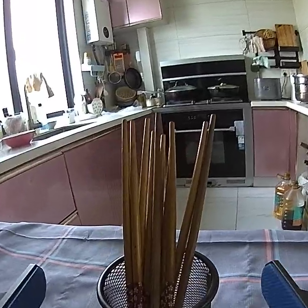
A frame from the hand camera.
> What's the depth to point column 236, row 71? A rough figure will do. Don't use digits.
two hundred fifty-five centimetres
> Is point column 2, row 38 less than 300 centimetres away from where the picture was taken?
yes
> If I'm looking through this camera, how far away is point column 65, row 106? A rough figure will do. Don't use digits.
two hundred forty-three centimetres
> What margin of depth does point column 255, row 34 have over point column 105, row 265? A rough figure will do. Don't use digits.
two hundred fourteen centimetres
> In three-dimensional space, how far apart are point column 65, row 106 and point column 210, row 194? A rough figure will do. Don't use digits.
one hundred fifty-nine centimetres
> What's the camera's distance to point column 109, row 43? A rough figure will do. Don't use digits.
two hundred seventy-four centimetres
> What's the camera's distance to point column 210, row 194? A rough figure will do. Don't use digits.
two hundred thirty-six centimetres
